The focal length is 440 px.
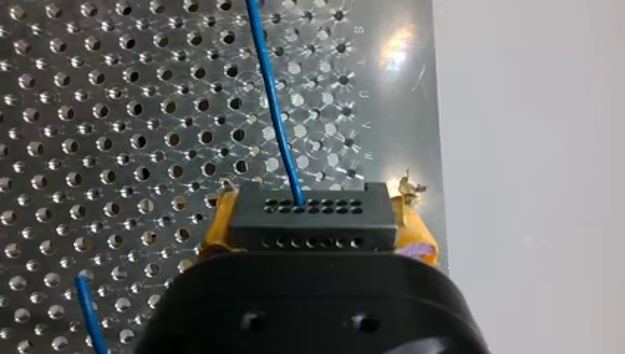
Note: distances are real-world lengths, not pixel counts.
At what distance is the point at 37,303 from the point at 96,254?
46 mm

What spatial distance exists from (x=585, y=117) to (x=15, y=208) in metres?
0.380

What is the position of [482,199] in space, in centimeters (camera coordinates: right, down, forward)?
(12.0, 1.2, 30.8)

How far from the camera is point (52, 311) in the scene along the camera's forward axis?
0.274 metres

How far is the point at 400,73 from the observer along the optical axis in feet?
0.947

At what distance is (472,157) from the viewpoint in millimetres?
305

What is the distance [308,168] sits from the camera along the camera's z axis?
0.936 feet

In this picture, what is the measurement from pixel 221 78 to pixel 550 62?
0.737 ft

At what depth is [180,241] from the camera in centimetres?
27.9

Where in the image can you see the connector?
(310, 217)

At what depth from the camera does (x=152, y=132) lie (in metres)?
0.274

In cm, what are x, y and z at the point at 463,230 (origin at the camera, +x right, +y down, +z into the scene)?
(10.7, 3.4, 30.9)

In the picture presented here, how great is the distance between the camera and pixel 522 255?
315 millimetres

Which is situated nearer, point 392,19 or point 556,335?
point 392,19

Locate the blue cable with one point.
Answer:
(276, 111)

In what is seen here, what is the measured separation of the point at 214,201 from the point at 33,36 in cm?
14.5

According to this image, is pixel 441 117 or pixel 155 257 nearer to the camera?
pixel 155 257

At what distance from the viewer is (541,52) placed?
0.306 meters
